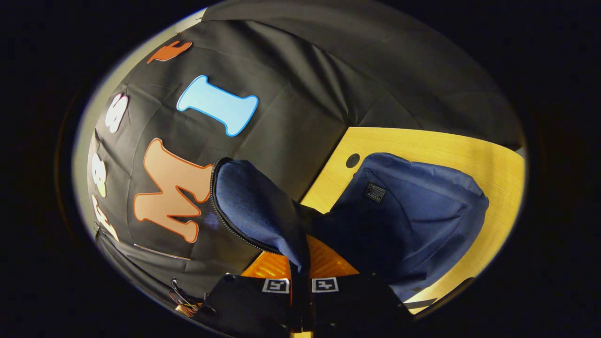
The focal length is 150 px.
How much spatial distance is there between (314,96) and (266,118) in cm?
24.7

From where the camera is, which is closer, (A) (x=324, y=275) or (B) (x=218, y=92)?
(A) (x=324, y=275)

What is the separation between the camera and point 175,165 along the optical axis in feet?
1.306

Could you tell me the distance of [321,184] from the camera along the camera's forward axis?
611 mm

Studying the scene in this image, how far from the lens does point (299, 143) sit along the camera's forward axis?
0.595 meters

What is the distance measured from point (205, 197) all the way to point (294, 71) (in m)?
0.688

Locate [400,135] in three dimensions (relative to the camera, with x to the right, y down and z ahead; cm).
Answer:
(31.6, -13.3, 38.3)

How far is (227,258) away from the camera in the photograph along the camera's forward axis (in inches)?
22.12

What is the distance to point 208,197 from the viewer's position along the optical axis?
1.541ft

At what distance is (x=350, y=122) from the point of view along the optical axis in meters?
0.704

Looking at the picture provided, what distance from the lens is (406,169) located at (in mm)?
216

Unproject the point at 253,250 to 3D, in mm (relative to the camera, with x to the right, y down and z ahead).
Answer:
(-231, 433, 618)

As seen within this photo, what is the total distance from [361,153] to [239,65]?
64.2 cm

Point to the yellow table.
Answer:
[488,155]

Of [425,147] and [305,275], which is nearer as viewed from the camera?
[305,275]

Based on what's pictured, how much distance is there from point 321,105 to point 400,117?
42.5 centimetres

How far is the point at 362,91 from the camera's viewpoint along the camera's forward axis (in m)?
0.626

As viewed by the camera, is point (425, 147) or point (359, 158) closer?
point (425, 147)
